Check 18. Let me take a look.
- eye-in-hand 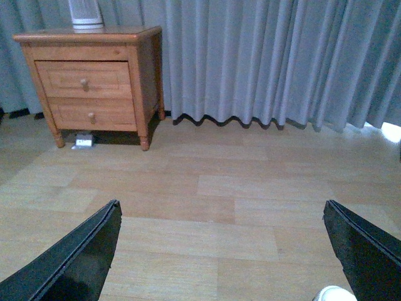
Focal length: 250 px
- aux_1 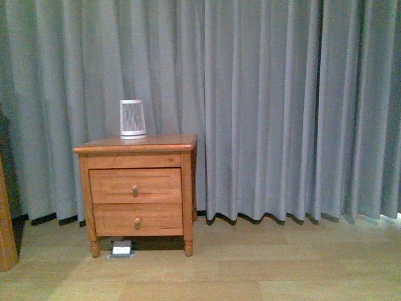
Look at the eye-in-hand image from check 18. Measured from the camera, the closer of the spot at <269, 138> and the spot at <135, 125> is the spot at <135, 125>.
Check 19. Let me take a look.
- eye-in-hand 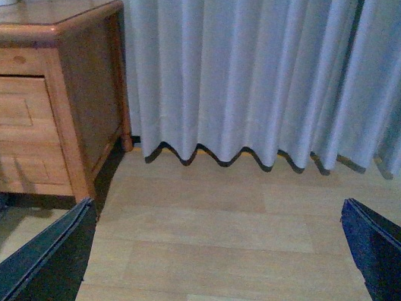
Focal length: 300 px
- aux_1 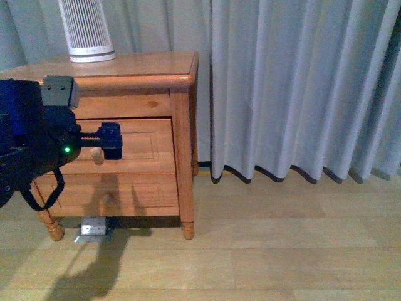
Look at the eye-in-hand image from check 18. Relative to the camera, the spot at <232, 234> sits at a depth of 78 cm.
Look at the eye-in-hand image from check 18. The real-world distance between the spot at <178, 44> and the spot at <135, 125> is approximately 43 cm.
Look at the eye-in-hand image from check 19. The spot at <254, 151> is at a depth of 102 cm.
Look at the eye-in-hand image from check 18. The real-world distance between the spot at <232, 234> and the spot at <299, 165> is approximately 51 cm.
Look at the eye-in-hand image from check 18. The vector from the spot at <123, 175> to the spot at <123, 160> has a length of 12 cm.
